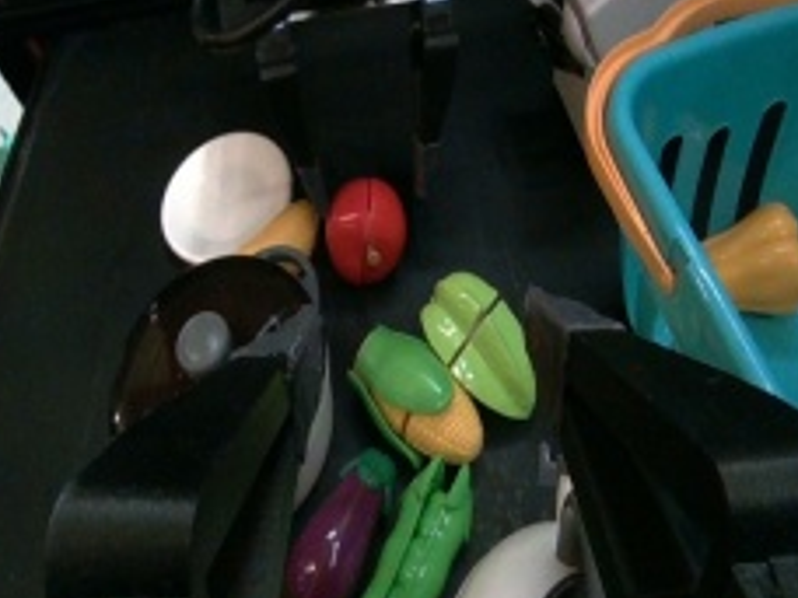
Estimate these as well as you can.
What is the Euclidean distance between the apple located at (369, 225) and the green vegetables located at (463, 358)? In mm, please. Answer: roughly 92 millimetres
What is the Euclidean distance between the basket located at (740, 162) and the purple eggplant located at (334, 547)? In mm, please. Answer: roughly 282 millimetres
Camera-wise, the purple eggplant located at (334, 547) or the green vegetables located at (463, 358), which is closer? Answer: Should be the purple eggplant.
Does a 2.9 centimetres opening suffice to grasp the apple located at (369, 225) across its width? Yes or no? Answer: No.
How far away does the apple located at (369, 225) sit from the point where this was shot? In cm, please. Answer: About 35.6 centimetres from the camera.
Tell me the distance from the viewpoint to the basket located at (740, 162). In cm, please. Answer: Roughly 32.1 centimetres from the viewpoint.
